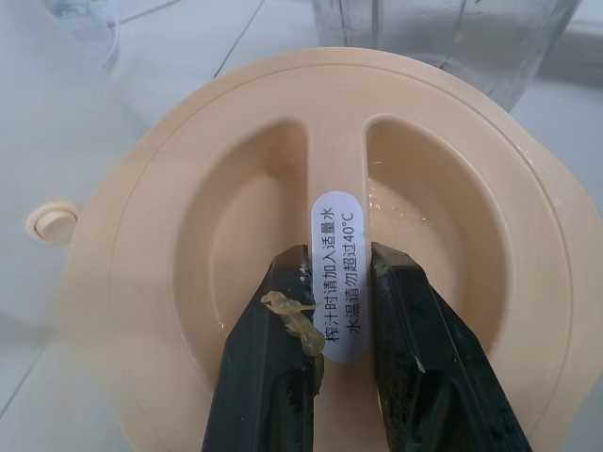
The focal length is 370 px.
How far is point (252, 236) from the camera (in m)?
0.115
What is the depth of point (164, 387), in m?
0.086
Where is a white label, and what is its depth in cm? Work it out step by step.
Position in the image: (340, 284)
Opposite edges: (338, 191), (342, 361)
Size in the image = √((342 - 338)² + (361 - 191)²) = 170 px
Physical size ≈ 4.1 cm
Depth = focal length × physical size / size in the image = 370 × 4.1 / 170 = 8.9 cm
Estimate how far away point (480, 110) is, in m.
0.112
